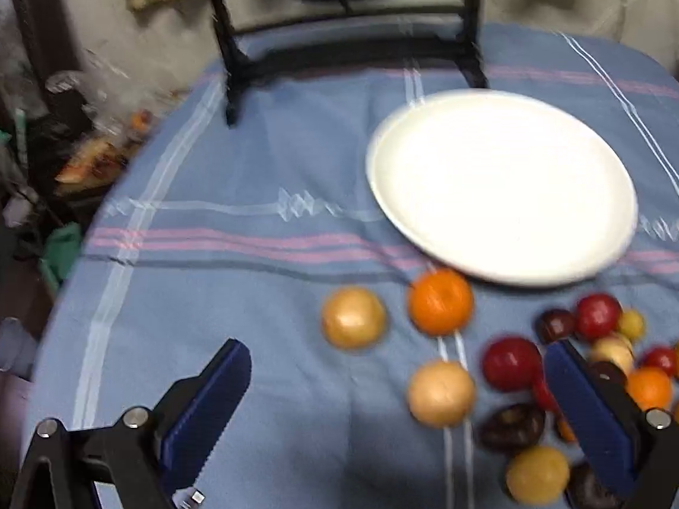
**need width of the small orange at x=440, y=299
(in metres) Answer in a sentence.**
From the image, the width of the small orange at x=440, y=299 is estimated at 0.045 metres.

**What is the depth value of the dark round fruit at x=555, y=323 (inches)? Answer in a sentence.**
From where the picture was taken, the dark round fruit at x=555, y=323 is about 9.5 inches away.

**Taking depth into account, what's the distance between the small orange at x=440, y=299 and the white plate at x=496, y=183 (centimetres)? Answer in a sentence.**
Going straight from the small orange at x=440, y=299 to the white plate at x=496, y=183 covers 15.3 centimetres.

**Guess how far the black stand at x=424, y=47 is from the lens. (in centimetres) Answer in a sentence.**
In camera coordinates, the black stand at x=424, y=47 has a depth of 46.0 centimetres.

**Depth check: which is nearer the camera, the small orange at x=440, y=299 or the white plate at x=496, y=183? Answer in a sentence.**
The small orange at x=440, y=299 and the white plate at x=496, y=183 differ in depth, and the closer of them is the small orange.

